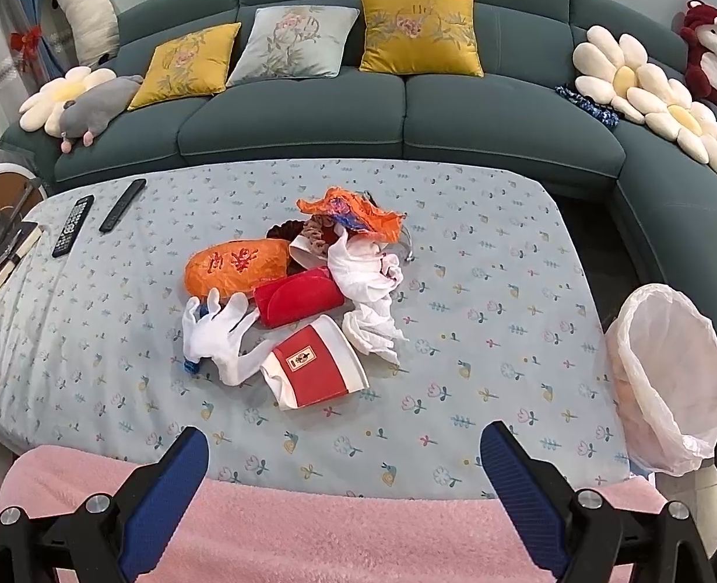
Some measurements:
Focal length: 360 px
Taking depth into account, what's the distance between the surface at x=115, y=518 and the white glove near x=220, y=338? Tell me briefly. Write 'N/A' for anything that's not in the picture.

Looks like 31.4 cm.

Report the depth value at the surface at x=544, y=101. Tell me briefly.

Roughly 94.4 cm.

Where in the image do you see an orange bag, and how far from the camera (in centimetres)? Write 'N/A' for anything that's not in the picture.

x=237, y=265, 41.7 cm

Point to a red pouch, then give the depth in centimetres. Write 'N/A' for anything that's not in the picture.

x=298, y=299, 39.6 cm

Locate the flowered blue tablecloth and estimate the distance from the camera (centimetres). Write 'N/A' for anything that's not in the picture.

x=487, y=307, 41.0 cm

